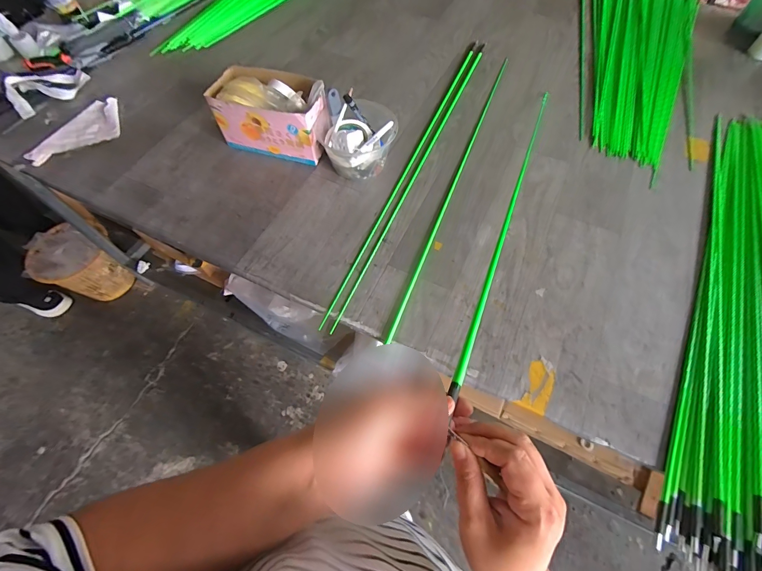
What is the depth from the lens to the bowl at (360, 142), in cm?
72.5
